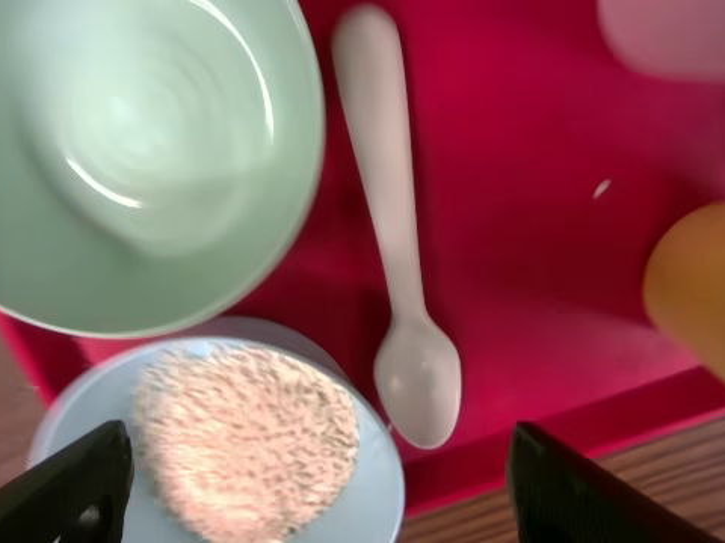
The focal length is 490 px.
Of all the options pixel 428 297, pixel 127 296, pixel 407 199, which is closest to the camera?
pixel 127 296

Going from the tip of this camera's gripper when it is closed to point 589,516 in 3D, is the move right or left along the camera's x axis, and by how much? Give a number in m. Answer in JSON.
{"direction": "right", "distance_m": 0.040}

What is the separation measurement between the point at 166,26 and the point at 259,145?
4.7cm

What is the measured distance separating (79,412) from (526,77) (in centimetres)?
19.1

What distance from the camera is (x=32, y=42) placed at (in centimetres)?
14.0

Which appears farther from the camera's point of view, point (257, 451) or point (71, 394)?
point (257, 451)

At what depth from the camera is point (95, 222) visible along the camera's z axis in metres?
0.165

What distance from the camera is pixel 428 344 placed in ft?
0.604

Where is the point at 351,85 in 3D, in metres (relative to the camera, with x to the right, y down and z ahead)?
(-0.004, -0.059, 0.156)

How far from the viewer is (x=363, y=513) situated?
17.6 cm

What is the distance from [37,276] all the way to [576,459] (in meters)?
0.150

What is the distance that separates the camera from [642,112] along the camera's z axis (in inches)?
6.98

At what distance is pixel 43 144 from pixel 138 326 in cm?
7.5

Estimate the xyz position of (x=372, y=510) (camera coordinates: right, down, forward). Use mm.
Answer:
(3, 85, 173)

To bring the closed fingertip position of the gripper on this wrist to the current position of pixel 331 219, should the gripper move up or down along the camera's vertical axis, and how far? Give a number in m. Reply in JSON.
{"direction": "up", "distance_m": 0.053}

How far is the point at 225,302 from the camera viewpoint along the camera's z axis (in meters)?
0.129

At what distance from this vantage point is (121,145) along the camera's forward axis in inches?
6.27

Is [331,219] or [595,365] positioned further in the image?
[595,365]

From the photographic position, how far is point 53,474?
6.7cm

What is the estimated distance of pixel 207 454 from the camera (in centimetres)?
18.5

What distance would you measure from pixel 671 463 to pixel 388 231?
174 millimetres

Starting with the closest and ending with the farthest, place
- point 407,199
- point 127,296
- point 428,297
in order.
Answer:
point 127,296, point 407,199, point 428,297

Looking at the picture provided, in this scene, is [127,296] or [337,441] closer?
[127,296]

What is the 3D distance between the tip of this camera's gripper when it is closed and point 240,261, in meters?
0.065

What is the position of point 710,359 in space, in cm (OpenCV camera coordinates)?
(11.4, 2.9, 16.8)

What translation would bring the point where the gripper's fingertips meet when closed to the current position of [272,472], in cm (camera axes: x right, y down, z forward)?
(-2.6, 4.4, 9.2)

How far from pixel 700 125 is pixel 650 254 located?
0.156 ft
